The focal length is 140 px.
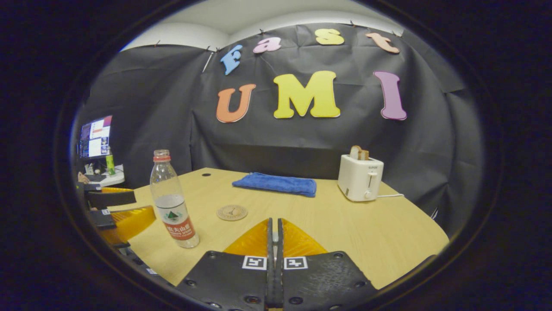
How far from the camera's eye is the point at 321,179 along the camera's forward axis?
671 millimetres

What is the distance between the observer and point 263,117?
2.386ft

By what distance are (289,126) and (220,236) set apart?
60.9 cm

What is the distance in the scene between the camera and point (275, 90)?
693mm

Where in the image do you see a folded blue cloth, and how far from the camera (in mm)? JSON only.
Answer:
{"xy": [276, 184], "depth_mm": 544}

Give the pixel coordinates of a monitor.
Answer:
(95, 136)

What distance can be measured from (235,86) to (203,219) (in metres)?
0.89

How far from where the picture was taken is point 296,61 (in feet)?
2.01

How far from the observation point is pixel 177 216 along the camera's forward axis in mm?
164

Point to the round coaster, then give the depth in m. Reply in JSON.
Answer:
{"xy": [232, 212], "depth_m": 0.342}

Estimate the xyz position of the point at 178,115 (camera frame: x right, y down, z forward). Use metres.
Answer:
(-0.728, -0.358, 0.769)

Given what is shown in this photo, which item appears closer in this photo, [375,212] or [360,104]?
[375,212]

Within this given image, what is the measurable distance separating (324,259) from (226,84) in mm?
1091

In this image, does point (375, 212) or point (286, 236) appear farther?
point (375, 212)

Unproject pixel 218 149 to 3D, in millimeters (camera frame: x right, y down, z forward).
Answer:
(-377, -65, 818)

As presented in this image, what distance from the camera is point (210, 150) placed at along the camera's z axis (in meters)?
0.85

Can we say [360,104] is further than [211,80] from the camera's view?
No

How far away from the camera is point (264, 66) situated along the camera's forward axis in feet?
2.30

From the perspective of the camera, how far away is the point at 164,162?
6.69 inches

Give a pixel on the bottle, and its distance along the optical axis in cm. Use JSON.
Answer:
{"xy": [173, 203], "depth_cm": 16.2}

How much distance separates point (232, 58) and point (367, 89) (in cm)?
101.6

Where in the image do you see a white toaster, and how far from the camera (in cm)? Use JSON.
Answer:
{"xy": [359, 177], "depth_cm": 39.0}
